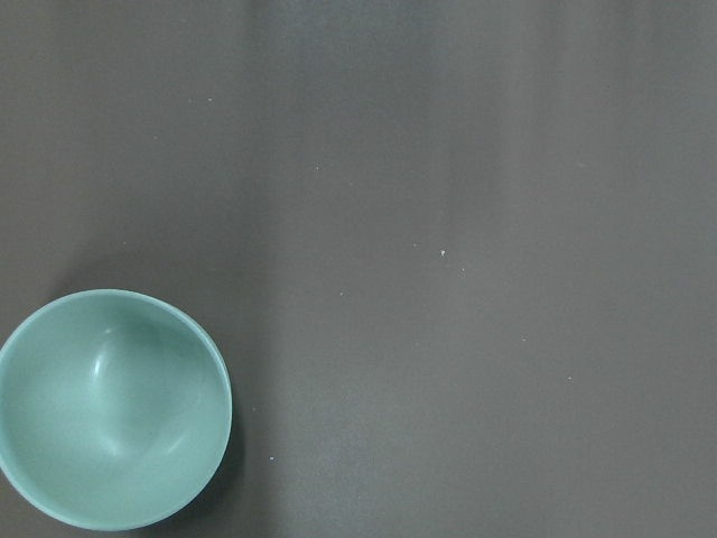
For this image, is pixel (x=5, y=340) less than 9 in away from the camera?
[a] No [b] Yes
a
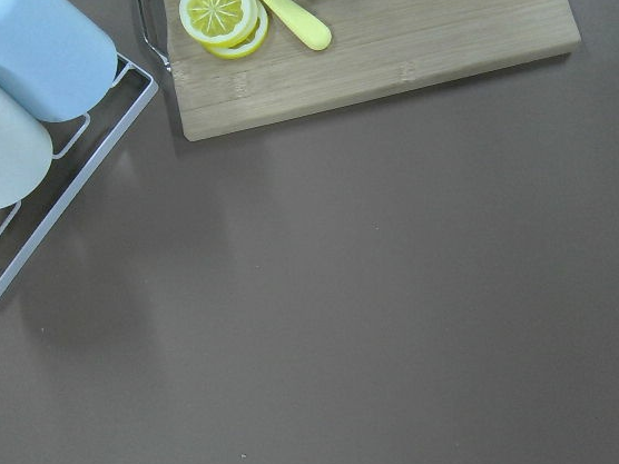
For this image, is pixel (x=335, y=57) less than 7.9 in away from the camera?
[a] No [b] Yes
a
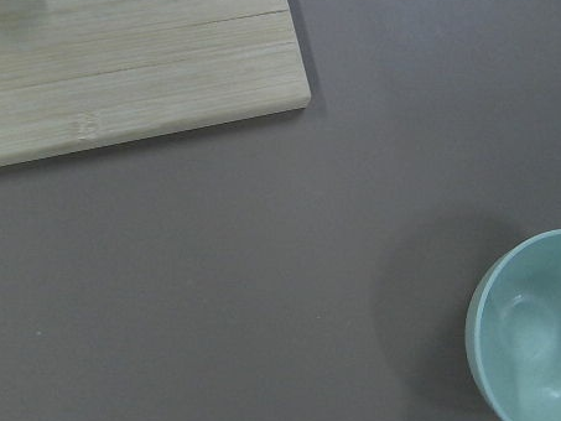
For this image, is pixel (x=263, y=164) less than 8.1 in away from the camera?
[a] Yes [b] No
b
